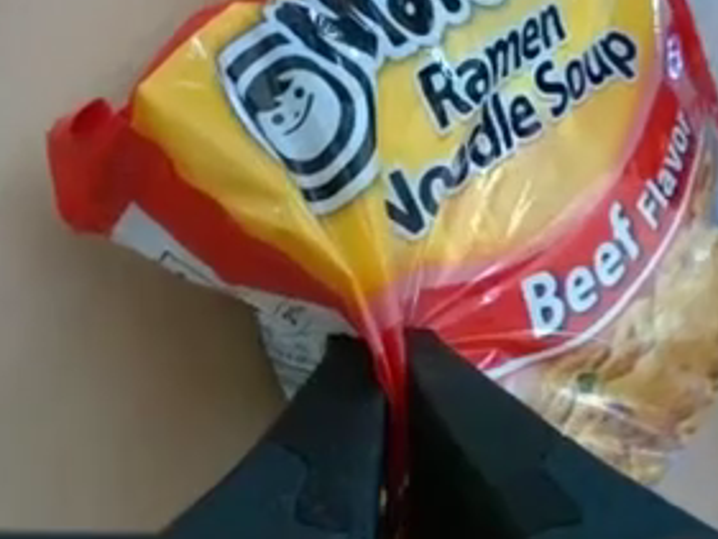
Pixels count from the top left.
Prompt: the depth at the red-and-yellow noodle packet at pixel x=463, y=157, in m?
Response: 0.110 m.

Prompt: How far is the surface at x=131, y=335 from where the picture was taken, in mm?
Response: 115 mm.

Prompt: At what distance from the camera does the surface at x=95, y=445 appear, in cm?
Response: 11.0 cm.

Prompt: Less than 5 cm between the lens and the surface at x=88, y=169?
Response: No.

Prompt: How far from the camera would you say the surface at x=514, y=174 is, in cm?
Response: 11.6 cm.

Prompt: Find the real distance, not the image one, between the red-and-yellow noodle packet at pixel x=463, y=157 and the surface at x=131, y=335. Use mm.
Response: 52 mm.

